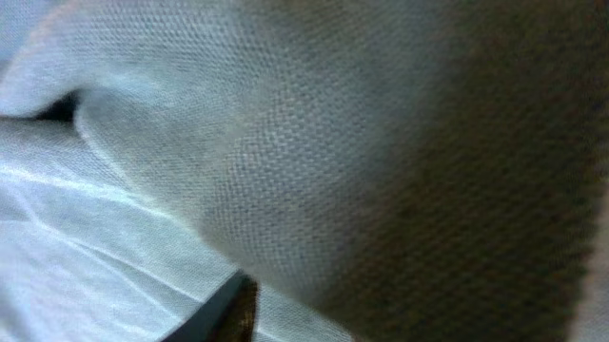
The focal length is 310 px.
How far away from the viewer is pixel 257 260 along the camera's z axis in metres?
0.080

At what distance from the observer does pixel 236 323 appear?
73mm

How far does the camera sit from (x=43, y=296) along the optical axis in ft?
0.822

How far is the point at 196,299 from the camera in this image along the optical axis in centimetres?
15.2

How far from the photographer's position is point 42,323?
277mm
